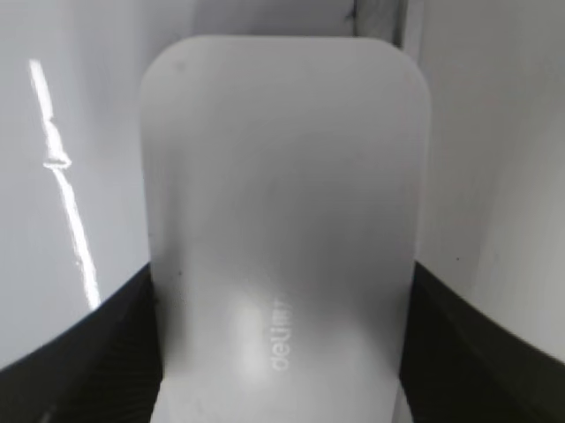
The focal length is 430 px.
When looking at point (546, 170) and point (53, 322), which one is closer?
point (546, 170)

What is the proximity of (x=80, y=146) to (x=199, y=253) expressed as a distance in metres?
0.069

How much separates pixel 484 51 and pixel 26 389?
0.133 meters

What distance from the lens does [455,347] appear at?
3.05 inches

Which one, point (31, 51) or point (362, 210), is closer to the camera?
point (362, 210)

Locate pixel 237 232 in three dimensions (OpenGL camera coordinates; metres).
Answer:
(-0.011, -0.008, -0.099)

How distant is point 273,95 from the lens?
91 millimetres

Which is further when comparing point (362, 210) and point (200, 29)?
point (200, 29)

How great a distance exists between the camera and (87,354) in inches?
2.94

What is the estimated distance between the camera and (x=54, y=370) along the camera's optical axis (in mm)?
70

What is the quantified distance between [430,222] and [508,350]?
7.8 cm

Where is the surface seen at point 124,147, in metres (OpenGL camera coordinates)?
(-0.052, 0.015, -0.140)

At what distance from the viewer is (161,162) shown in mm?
95

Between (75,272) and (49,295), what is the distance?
0.057ft

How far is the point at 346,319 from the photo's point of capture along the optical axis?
0.105 m

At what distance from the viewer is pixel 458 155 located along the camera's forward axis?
139 mm

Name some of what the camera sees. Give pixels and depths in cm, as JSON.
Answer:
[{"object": "eraser", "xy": [282, 203], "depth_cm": 9.7}]

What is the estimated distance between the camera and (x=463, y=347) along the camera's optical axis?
0.076m
